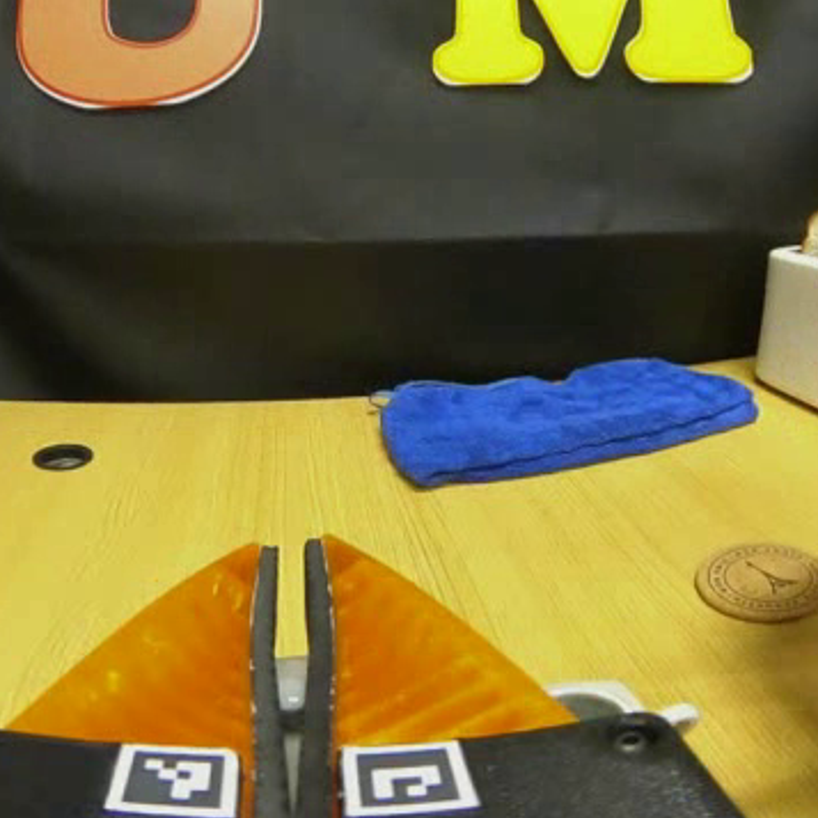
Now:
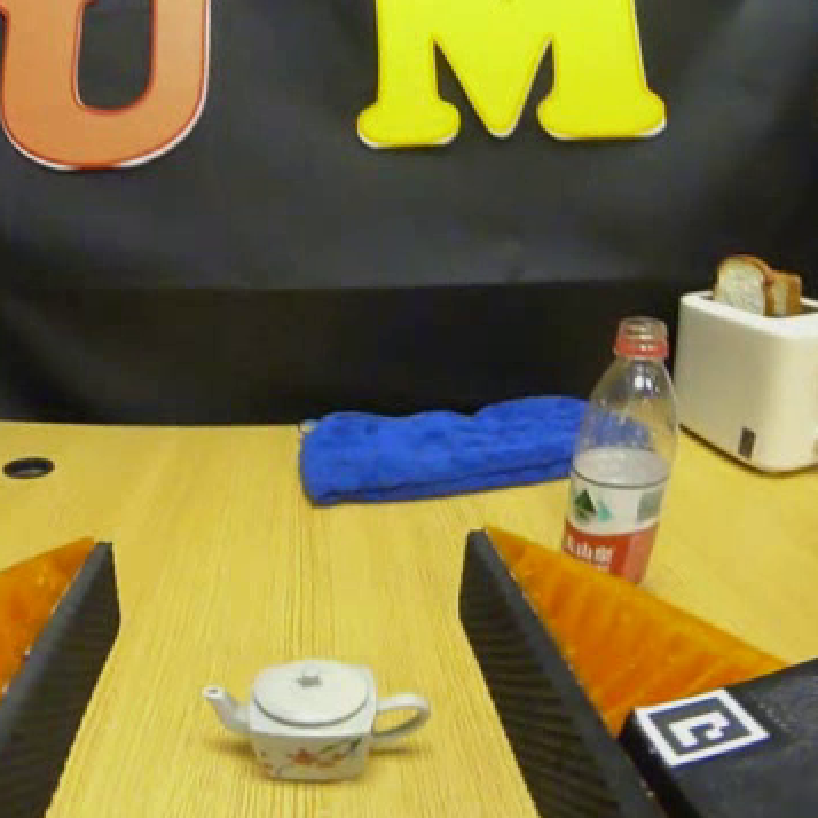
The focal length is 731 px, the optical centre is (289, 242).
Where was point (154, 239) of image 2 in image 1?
[201, 187]
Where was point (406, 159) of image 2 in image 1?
[484, 99]
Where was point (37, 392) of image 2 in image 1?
[54, 368]
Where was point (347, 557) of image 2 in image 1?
[475, 545]
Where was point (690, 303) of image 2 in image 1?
[781, 257]
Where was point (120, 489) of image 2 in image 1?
[180, 477]
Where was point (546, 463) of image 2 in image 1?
[658, 430]
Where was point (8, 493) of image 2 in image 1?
[45, 486]
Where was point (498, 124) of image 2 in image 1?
[584, 64]
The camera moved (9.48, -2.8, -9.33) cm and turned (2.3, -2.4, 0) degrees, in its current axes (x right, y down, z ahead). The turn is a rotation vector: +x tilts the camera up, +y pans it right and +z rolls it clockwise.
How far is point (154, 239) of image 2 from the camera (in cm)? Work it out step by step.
Match in image 1: (201, 187)
Lens distortion: small
Corrected for the turn = (201, 187) rotated by (-2.3, 2.4, 0) degrees = (232, 217)
Parallax in x = 232 - 154 = 78 px
Pixels from centre = 232 - 289 = -57 px
Depth = (focal length × move right - pixels from centre × move ahead) / parallax = (731 × 9.48 - (-57) × (-9.33)) / 78 = (6929.88 - 531.81) / 78 = 6398.07 / 78 = 82.0 cm
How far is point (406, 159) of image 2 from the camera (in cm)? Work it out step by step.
Match in image 1: (484, 99)
Lens distortion: too large to triangulate
Estimated depth ≈ 77.0 cm
